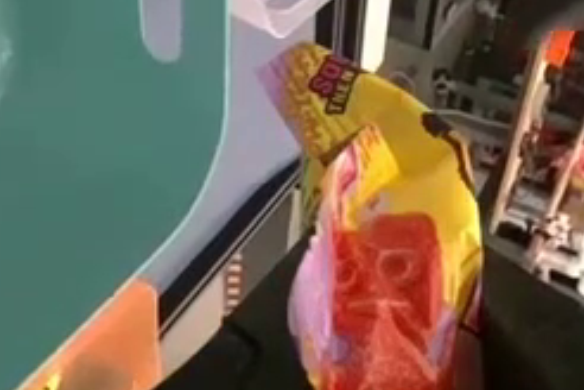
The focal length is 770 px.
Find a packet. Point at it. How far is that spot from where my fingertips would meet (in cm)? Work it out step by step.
Where the fingertips would meet: pixel (384, 251), depth ≈ 10.9 cm
Packet: pixel (385, 284), depth ≈ 7.8 cm
Ahead = object depth - fingertip depth = 7.8 - 10.9 = -3.1 cm
Right of the fingertips ≈ -0.3 cm
Down from the fingertips ≈ -0.2 cm
Distance = √(ahead² + right² + down²) = √((-3.1)² + (-0.3)² + (-0.2)²) = 3.1 cm
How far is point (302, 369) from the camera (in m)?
0.066
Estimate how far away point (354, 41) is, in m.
0.762
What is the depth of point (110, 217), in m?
0.341
